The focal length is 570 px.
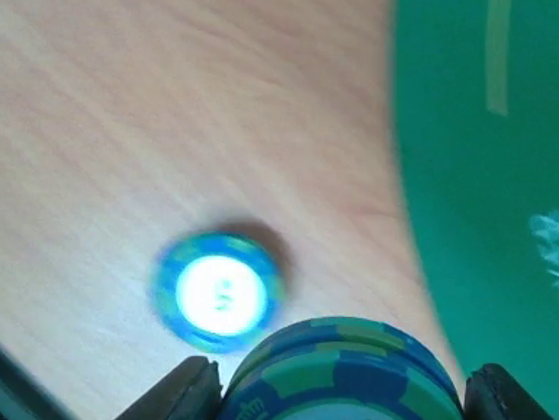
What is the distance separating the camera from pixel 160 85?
20.2cm

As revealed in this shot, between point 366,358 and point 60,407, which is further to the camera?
point 60,407

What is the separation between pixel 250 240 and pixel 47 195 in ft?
0.247

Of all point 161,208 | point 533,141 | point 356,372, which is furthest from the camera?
point 161,208

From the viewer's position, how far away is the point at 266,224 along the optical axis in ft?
0.660

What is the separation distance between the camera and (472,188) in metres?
0.188

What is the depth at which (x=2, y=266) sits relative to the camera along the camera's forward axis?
216 millimetres

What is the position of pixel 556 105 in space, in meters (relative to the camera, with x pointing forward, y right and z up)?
(0.182, 0.093, 0.035)

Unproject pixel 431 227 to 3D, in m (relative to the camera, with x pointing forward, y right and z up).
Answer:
(0.191, 0.052, -0.006)

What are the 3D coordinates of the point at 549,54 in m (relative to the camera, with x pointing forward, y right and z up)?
(0.181, 0.091, 0.052)

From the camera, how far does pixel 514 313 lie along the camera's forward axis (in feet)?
0.621

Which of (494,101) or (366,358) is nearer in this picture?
(366,358)

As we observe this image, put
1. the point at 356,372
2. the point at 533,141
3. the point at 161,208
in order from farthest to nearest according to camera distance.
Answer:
1. the point at 161,208
2. the point at 533,141
3. the point at 356,372

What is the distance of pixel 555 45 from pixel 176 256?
145mm

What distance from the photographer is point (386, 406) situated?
77mm

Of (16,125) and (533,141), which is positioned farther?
(16,125)

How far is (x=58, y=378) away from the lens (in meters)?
0.216

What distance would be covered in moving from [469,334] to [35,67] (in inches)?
7.03

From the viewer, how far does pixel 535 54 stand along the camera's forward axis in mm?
181

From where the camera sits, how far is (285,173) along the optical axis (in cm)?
19.9

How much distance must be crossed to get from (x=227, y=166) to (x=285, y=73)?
0.038 metres

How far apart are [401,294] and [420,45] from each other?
0.086 m
